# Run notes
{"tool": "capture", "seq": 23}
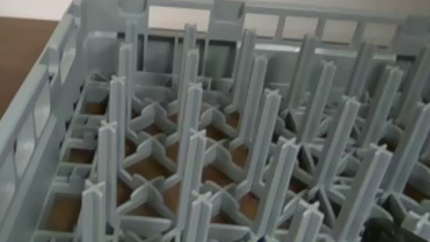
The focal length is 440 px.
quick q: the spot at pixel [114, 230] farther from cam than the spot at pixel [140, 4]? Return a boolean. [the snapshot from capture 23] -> false
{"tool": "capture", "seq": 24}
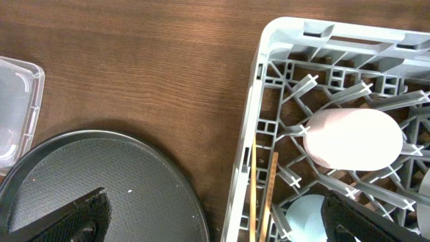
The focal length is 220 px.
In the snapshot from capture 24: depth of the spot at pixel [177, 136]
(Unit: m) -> Its depth is about 0.337 m.
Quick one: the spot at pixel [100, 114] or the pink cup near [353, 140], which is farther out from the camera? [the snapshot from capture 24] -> The spot at pixel [100, 114] is more distant.
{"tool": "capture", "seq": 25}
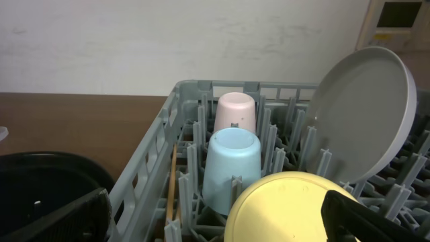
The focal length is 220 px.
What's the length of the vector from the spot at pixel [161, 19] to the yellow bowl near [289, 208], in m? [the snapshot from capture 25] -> The distance is about 0.517 m.
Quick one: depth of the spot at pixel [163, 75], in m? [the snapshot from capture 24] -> It's roughly 0.347 m from the lens.
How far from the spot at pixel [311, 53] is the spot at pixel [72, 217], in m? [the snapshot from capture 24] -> I'd say 0.293 m.
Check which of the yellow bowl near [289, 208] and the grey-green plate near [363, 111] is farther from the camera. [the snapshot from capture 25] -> Farther: the grey-green plate
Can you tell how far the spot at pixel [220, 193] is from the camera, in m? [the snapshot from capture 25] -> It's 0.254 m away.
